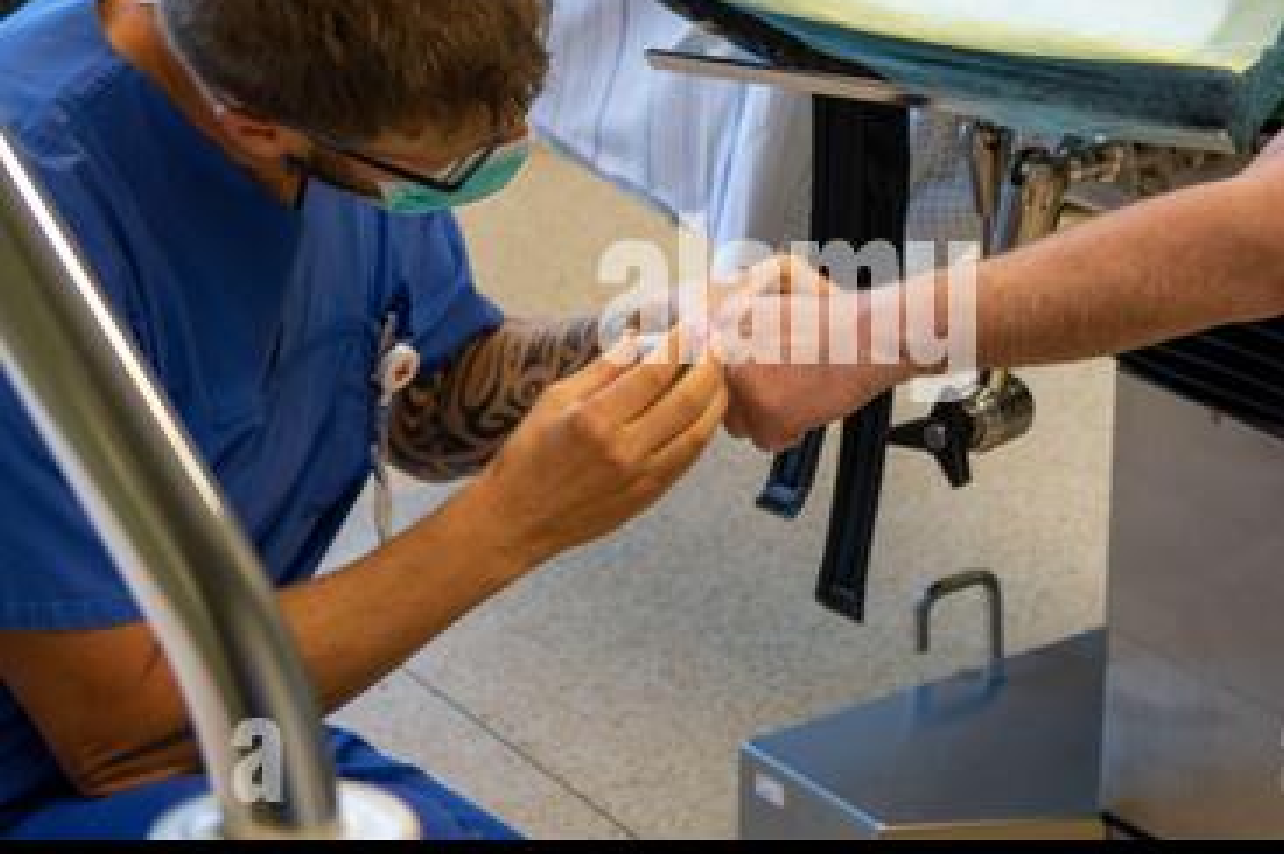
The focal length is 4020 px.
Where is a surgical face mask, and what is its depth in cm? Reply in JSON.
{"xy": [463, 194], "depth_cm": 231.7}
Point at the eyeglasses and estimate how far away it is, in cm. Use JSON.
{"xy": [442, 176], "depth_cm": 230.3}
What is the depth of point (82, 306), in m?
1.454
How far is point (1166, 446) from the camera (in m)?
2.675
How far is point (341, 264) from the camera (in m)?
2.415
